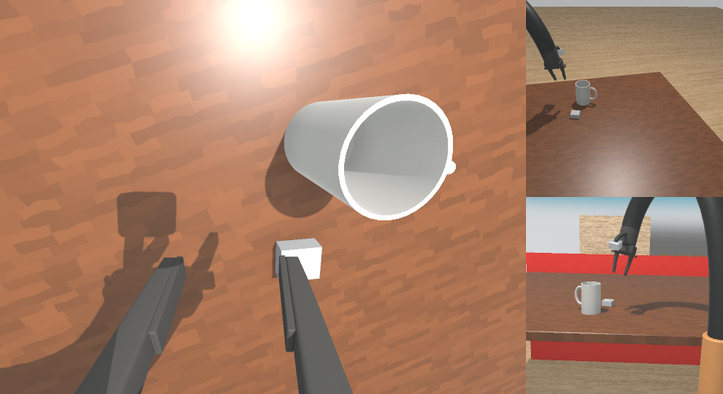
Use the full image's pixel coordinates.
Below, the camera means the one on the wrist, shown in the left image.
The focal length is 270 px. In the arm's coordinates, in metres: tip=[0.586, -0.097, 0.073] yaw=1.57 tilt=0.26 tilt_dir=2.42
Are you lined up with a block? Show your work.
Block: pixel (305, 255)
Spot straight below the gripper: (218, 179)
Error right in the picture ≈ 0.077 m
Error up in the picture ≈ -0.071 m
Picture right, in the arm's axes = (cos(yaw), sin(yaw)) = (cos(1.57), sin(1.57)) = (0.001, 1.000)
Picture up, in the arm's axes = (-sin(yaw), cos(yaw)) = (-1.000, 0.001)
Move = error right * picture right + error up * picture up = 0.077 * (0.001, 1.000) + (-0.071) * (-1.000, 0.001) = (0.071, 0.077) m
Target = tip + move = (0.586, -0.097) + (0.071, 0.077) = (0.657, -0.020) m
Distance to move = sqrt(0.071^2 + 0.077^2) = 0.105 m
Lined up (within 0.02 m)? 0.105 >= 0.02, so no
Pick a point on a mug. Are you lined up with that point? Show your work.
Mug: pixel (377, 153)
Spot straight below the gripper: (218, 179)
Error right in the picture ≈ 0.124 m
Error up in the picture ≈ 0.025 m
Picture right, in the arm's axes = (cos(yaw), sin(yaw)) = (cos(1.57), sin(1.57)) = (0.001, 1.000)
Picture up, in the arm's axes = (-sin(yaw), cos(yaw)) = (-1.000, 0.001)
Move = error right * picture right + error up * picture up = 0.124 * (0.001, 1.000) + 0.025 * (-1.000, 0.001) = (-0.025, 0.124) m
Target = tip + move = (0.586, -0.097) + (-0.025, 0.124) = (0.561, 0.027) m
Distance to move = sqrt((-0.025)^2 + 0.124^2) = 0.126 m
Lined up (within 0.02 m)? 0.126 >= 0.02, so no
